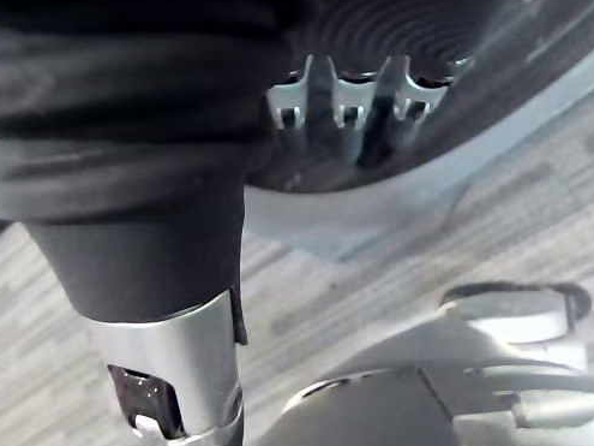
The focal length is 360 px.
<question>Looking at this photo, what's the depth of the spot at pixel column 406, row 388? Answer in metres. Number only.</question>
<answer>0.104</answer>
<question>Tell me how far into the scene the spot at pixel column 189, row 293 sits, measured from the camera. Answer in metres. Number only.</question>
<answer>0.064</answer>
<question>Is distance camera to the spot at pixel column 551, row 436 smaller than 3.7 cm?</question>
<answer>no</answer>
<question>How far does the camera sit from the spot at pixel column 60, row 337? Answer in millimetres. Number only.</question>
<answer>846</answer>
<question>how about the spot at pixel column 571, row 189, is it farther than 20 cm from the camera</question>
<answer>yes</answer>
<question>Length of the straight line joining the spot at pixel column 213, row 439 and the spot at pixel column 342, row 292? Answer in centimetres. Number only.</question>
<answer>50.8</answer>
